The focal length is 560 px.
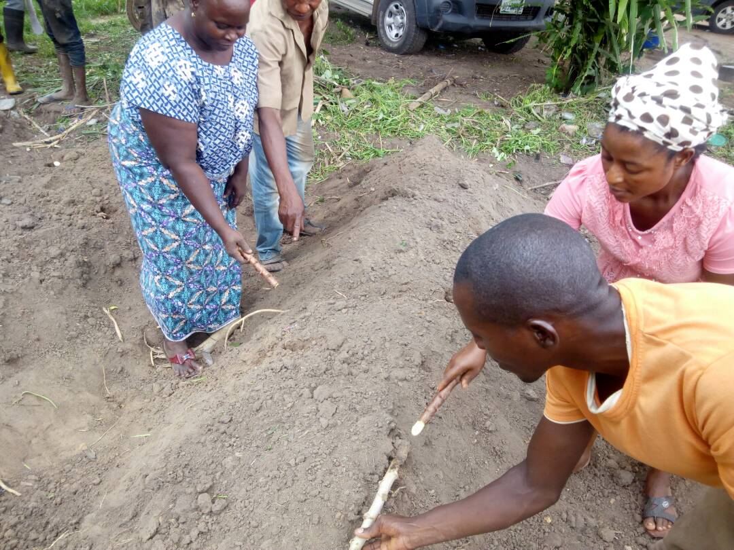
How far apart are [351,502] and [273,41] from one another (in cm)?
217

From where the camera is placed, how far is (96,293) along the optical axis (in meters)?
3.58

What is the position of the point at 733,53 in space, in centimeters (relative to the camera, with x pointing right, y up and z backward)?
(580, 350, -882)

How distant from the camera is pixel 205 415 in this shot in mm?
2283

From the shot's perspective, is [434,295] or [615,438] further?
[434,295]

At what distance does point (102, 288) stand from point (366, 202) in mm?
1923

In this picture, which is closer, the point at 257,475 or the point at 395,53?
the point at 257,475

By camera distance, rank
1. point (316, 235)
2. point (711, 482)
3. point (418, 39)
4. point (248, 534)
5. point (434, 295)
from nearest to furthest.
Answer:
point (711, 482) < point (248, 534) < point (434, 295) < point (316, 235) < point (418, 39)

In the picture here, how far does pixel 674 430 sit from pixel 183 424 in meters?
1.85

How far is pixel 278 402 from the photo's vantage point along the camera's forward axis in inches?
88.8

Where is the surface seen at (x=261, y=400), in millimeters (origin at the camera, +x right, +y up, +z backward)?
(-431, -511, -2273)

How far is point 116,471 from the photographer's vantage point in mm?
2330

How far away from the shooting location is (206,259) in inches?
113

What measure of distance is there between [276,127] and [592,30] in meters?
4.13

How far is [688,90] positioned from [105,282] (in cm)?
340

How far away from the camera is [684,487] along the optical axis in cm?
234

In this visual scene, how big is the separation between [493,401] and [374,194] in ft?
7.05

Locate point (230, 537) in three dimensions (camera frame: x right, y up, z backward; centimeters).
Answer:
(-45, -86, -184)

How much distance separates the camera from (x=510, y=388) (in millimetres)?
2627

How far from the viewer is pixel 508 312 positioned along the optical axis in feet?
3.83

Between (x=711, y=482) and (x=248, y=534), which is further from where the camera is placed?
(x=248, y=534)

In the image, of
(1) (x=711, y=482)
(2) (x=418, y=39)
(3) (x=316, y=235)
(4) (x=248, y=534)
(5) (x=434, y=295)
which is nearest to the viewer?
(1) (x=711, y=482)

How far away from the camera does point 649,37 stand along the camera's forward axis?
564 cm
